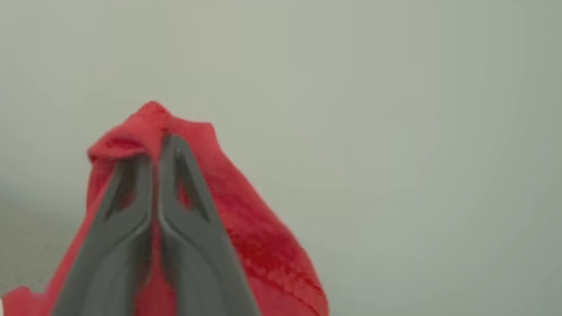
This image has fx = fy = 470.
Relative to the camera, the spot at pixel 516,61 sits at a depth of 0.444 metres.
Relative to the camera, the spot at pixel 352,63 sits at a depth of 0.463 metres.
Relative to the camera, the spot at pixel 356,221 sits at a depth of 0.518 metres.
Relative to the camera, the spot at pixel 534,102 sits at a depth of 0.453 metres.
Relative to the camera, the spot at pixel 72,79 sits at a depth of 0.508 metres.
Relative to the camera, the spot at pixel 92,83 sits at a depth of 0.506 metres.
